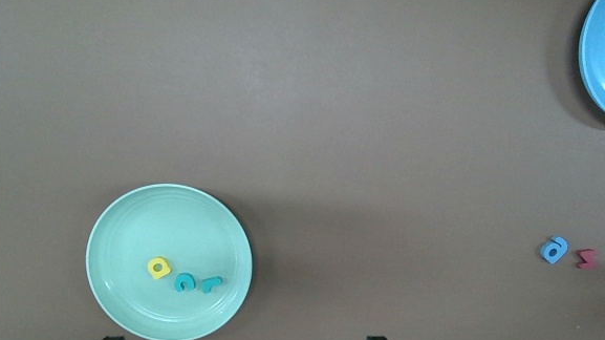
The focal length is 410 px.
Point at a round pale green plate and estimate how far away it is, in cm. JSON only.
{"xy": [175, 222], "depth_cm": 50.0}
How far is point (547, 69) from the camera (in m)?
0.484
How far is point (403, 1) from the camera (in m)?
0.469
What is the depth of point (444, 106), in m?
0.489
